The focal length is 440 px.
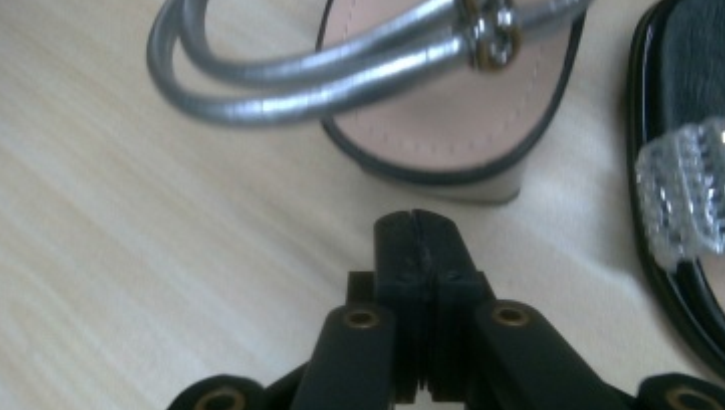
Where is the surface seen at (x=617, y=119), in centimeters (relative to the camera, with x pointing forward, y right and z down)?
(12.6, 7.5, -2.5)

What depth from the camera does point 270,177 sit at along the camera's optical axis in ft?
0.48

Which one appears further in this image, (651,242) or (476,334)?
(651,242)

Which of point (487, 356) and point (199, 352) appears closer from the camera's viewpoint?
point (487, 356)

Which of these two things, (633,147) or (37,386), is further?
(37,386)

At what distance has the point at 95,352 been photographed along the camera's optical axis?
154 mm

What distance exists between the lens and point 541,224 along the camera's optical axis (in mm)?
127

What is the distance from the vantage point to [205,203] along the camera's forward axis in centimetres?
15.2

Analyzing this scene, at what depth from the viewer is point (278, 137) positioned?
0.488 ft

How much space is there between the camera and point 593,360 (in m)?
0.12

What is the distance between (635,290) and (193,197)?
0.465 feet

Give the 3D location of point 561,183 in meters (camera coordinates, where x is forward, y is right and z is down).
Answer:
(0.127, 0.059, -0.006)

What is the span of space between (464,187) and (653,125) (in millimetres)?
52

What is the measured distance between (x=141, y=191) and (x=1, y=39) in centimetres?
9.5

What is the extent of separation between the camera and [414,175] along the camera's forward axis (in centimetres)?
13.3

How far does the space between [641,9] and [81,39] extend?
0.647 ft

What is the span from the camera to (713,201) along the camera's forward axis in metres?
0.09

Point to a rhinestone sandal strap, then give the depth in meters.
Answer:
[715,181], 0.095 meters
